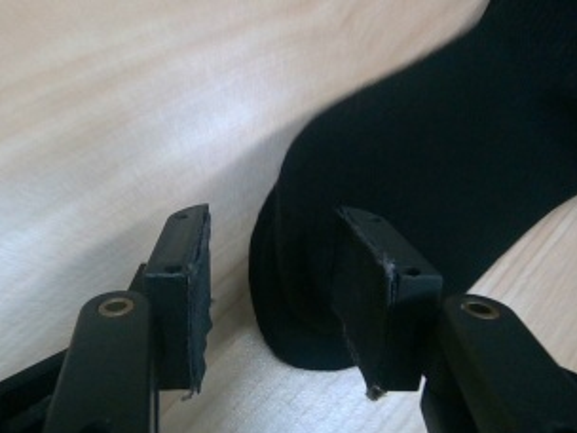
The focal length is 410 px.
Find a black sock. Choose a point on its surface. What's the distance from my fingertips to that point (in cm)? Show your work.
Where the fingertips would meet: at (270, 255), depth: about 11.4 cm
Black sock: at (462, 145), depth: about 16.7 cm
Ahead = object depth - fingertip depth = 16.7 - 11.4 = 5.3 cm
Right of the fingertips: about 8.3 cm
Down from the fingertips: about -4.1 cm
Straight-line distance = sqrt(ahead^2 + right^2 + down^2) = sqrt(5.3^2 + 8.3^2 + (-4.1)^2) = 10.7 cm
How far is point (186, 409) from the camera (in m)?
0.120
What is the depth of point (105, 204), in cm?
13.3
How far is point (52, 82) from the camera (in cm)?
14.3
